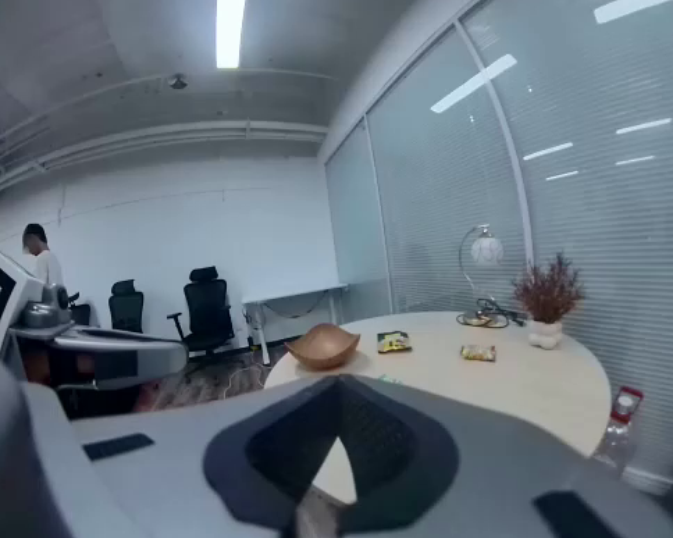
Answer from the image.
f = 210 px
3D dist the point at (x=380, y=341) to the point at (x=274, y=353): 7 ft
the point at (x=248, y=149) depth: 8 ft
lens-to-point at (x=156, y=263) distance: 7 ft
